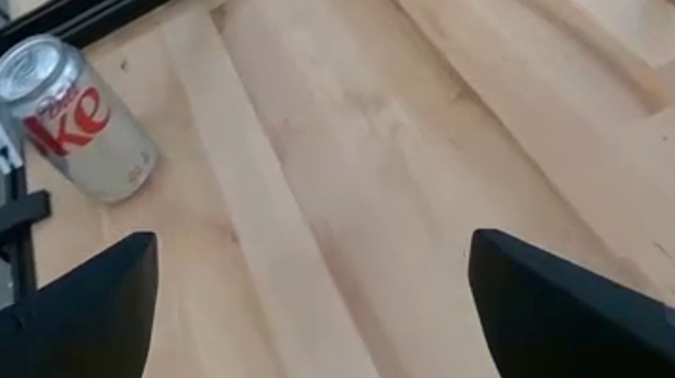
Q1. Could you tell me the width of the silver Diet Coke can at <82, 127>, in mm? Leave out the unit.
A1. 61

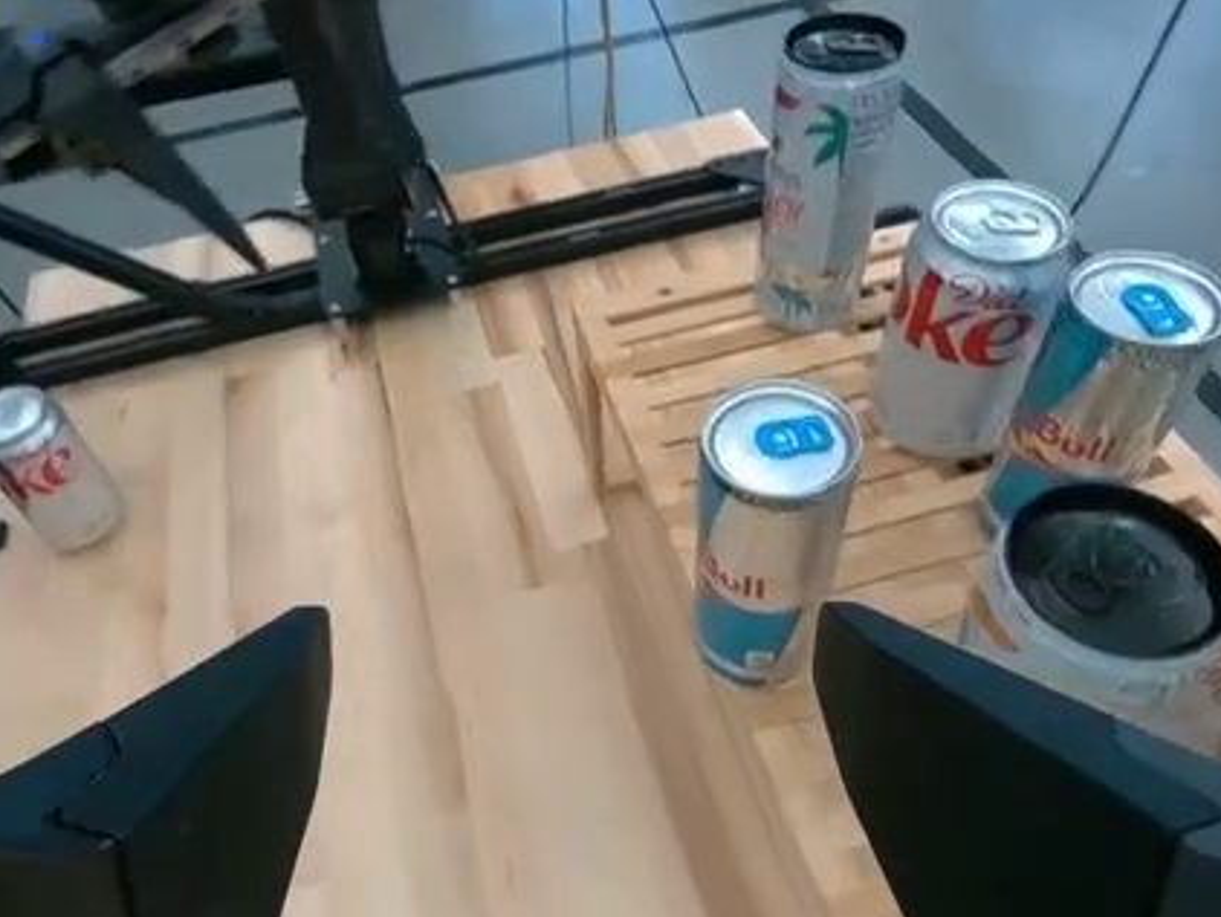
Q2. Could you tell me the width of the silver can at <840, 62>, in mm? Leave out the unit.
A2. 53

